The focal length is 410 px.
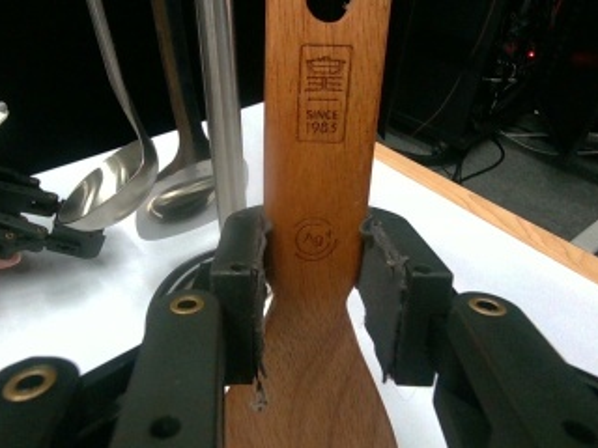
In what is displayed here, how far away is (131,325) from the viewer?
30.5 cm

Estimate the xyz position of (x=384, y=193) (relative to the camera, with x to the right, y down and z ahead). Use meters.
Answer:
(0.092, -0.034, 0.450)

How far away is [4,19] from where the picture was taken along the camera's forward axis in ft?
3.12

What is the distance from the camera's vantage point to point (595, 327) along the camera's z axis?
32.6 cm

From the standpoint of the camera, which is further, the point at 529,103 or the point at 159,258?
the point at 529,103

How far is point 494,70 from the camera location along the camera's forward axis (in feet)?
5.34

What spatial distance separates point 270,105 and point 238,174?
0.15 m

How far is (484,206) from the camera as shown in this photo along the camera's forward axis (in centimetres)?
46.9

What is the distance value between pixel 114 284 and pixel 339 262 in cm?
29.3

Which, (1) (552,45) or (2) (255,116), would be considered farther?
(1) (552,45)

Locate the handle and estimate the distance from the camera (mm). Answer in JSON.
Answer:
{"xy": [316, 232], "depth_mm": 95}

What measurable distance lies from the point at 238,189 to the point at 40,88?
1.16 metres

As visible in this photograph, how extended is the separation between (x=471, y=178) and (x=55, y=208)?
1560 millimetres

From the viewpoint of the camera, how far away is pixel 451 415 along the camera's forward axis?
0.238 feet

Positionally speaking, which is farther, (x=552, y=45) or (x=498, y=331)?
(x=552, y=45)

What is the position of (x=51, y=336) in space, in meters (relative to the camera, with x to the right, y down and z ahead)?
(-0.188, 0.086, 0.294)

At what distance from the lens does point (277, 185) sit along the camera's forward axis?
0.09 metres

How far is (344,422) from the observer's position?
9.9 cm
